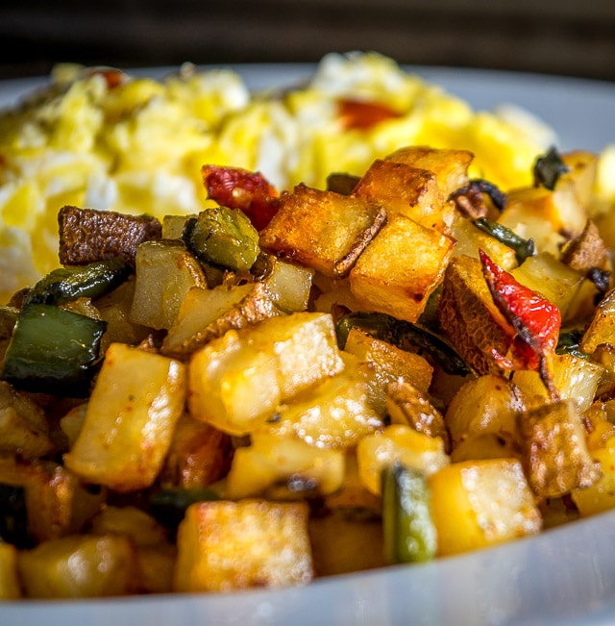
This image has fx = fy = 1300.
Along the camera's viewing axis, the roasted green chile strip seen at (402, 338) is 7.5 inches out.
Side to side, the width of the diced potato seen at (261, 368) is about 0.4 inches.
Measured across, the red chili pepper piece seen at (525, 323) comes to 0.4 inches.
The camera depth at the diced potato seen at (261, 368) is 6.7 inches.
Measured end to end, the red chili pepper piece seen at (525, 323) is approximately 0.9 inches.
Tip to tip, the diced potato seen at (261, 368) measures about 0.8 inches.
